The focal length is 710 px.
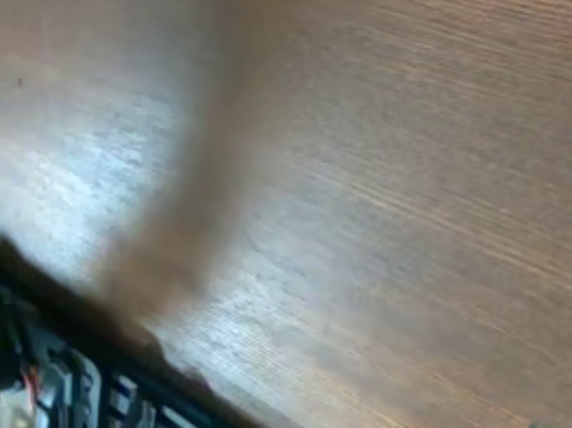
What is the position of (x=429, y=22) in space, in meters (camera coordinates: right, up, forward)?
(0.056, 0.074, 0.285)

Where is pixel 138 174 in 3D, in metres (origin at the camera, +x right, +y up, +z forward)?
(-0.085, 0.022, 0.407)

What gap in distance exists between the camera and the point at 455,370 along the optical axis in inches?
11.82

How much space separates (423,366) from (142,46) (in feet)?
0.73

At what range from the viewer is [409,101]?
29.5 cm

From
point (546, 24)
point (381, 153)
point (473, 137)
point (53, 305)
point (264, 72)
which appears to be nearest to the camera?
point (546, 24)

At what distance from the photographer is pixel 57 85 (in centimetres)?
44.0

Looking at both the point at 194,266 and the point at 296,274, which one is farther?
the point at 194,266

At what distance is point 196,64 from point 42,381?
227 millimetres

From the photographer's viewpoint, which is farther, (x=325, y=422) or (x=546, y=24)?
(x=325, y=422)

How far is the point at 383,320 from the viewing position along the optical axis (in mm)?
319

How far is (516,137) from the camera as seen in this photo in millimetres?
270

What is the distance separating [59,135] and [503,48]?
0.942 ft

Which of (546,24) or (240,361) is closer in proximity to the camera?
(546,24)

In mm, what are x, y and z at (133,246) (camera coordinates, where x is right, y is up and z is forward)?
(-91, -20, 421)

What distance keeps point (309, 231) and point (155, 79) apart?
0.410ft

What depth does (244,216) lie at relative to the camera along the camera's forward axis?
1.186 ft

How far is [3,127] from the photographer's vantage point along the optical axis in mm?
487

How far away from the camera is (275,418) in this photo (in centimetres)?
37.2

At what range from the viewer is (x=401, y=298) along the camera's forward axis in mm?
311

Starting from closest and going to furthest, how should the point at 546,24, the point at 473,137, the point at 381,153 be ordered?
the point at 546,24, the point at 473,137, the point at 381,153

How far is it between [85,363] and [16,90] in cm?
18.7

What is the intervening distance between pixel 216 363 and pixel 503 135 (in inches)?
8.11
